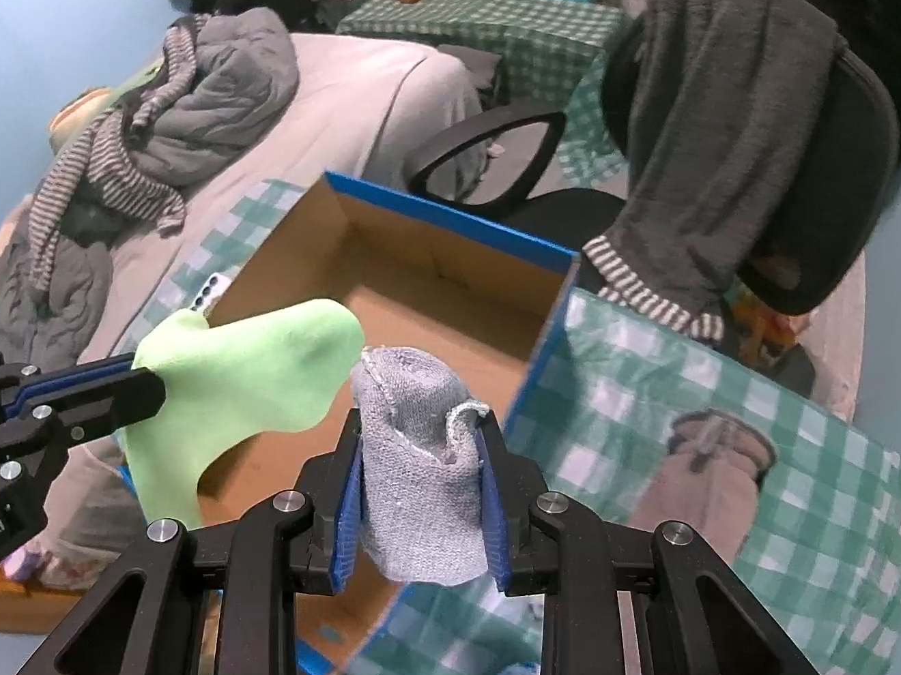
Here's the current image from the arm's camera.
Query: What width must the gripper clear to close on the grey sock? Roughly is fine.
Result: 1in
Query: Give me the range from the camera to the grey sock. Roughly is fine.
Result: 4in
